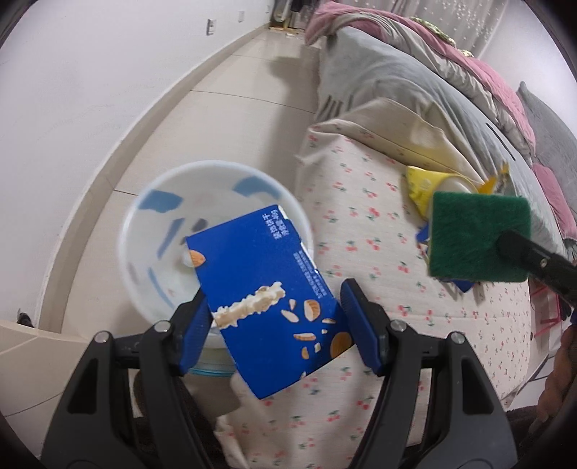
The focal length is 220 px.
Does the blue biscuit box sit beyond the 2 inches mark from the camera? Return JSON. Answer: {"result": true}
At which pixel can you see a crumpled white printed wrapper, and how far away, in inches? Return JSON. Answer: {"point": null, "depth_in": null}
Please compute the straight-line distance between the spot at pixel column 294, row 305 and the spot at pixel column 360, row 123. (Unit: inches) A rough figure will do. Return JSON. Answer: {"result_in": 10}
